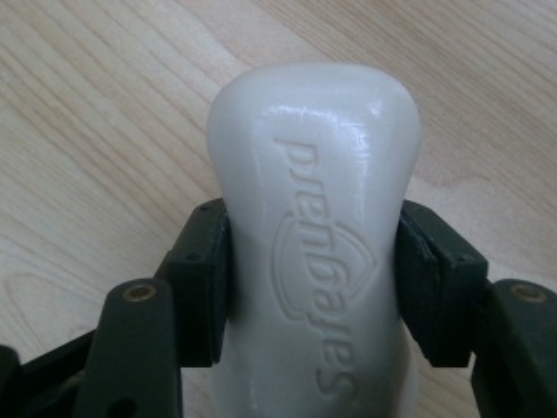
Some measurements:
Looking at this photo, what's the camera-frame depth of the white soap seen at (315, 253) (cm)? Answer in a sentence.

Relative to the camera, the white soap seen at (315, 253) sits at a depth of 8.2 cm.

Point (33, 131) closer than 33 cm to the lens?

Yes

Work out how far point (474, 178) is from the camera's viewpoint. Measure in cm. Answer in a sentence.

The camera sees point (474, 178) at a depth of 12.8 cm.

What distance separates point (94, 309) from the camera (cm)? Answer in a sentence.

From the lens, point (94, 309) is about 13.1 cm away.

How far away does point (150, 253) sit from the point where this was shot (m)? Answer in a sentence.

From the viewpoint of this photo, point (150, 253) is 0.131 m away.

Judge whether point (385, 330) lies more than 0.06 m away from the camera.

Yes

